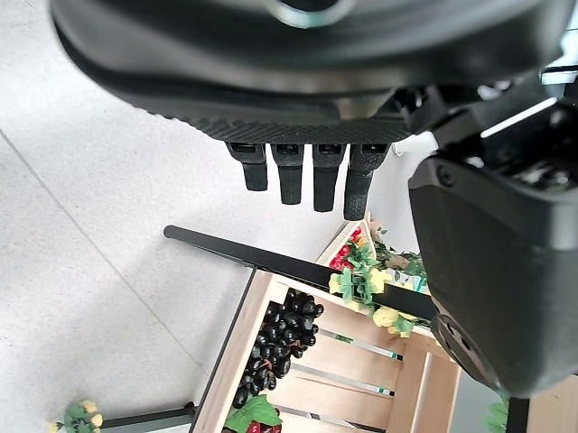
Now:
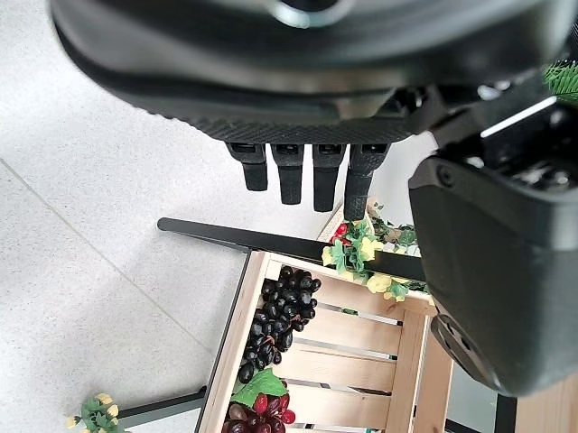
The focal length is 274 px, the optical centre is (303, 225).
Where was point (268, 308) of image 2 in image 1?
[268, 330]
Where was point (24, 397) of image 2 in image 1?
[9, 397]
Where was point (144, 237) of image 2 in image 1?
[149, 243]
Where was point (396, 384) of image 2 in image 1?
[392, 422]
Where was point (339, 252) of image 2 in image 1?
[347, 281]
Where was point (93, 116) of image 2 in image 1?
[115, 121]
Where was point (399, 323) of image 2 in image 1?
[399, 357]
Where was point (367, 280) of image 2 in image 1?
[373, 312]
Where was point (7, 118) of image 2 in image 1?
[31, 115]
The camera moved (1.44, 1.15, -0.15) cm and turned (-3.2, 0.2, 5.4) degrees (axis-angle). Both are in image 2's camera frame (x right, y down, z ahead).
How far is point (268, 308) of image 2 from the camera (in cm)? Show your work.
Same point in image 1: (268, 330)
Lens distortion: small
Without the rotation = (268, 330) rotated by (3.2, -0.2, -5.4) degrees = (277, 316)
Parallax in x = 277 - 268 = 9 px, too small to triangulate
Estimated depth ≈ 41.3 cm
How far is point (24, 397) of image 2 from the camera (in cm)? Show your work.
Same point in image 1: (9, 397)
Lens distortion: too large to triangulate
Estimated depth ≈ 47.0 cm
